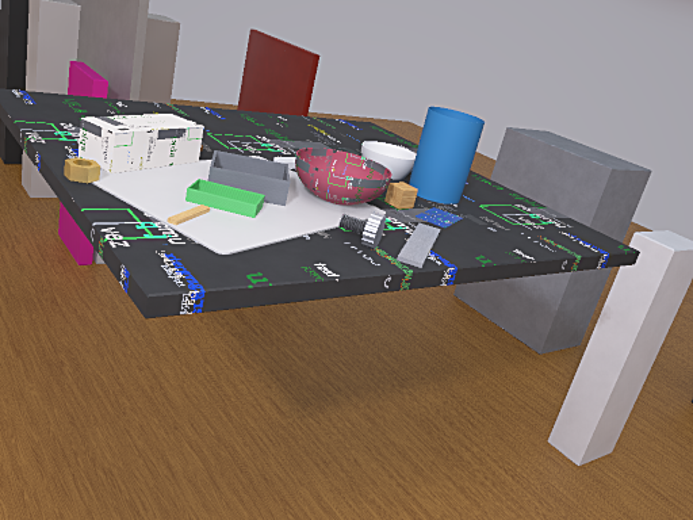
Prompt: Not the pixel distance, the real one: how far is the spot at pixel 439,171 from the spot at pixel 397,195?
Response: 117 mm

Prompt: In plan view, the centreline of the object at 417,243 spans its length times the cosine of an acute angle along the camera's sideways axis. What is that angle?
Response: 74 deg

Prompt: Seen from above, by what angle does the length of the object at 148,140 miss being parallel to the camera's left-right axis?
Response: 58 deg

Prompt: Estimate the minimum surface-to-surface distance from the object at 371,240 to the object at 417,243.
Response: 33 mm

